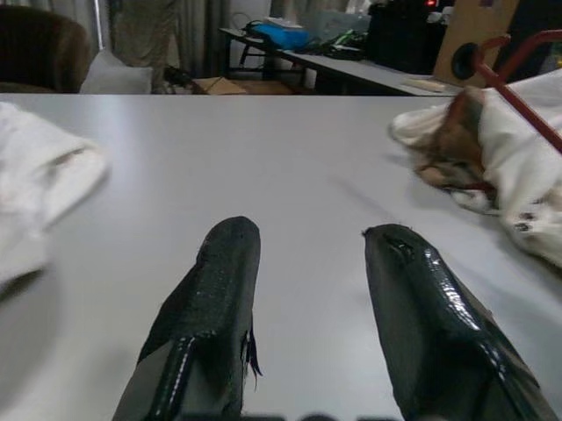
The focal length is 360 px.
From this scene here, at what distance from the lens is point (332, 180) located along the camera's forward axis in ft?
1.322

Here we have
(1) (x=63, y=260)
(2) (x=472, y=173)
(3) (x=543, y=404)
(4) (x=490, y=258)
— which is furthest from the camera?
(2) (x=472, y=173)

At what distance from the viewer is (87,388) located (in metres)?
0.166

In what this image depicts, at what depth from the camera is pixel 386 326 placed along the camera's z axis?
83 millimetres

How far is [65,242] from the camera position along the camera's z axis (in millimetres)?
251

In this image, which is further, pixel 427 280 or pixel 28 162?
pixel 28 162

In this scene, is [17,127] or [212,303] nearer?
[212,303]

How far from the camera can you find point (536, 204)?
1.101 ft

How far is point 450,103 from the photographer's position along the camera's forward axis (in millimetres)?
431

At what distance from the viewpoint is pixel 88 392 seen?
164mm

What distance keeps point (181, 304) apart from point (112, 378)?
0.140 metres

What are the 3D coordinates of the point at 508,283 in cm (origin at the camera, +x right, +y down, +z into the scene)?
(17.9, 5.5, 27.8)

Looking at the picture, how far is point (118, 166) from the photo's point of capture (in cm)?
36.6

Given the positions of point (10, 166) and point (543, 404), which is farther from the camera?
point (10, 166)

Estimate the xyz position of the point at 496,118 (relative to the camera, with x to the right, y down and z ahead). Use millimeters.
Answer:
(242, -107, 397)

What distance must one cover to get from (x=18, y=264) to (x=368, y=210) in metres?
0.285

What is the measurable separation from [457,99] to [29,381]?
1.536ft

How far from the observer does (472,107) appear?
1.337ft

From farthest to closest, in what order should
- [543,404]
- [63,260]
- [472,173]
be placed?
[472,173] → [63,260] → [543,404]

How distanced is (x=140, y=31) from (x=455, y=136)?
105.9 centimetres

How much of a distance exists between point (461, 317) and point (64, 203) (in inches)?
12.34

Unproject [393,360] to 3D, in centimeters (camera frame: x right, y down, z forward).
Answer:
(2.5, 3.3, 7.9)

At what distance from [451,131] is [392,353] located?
415mm
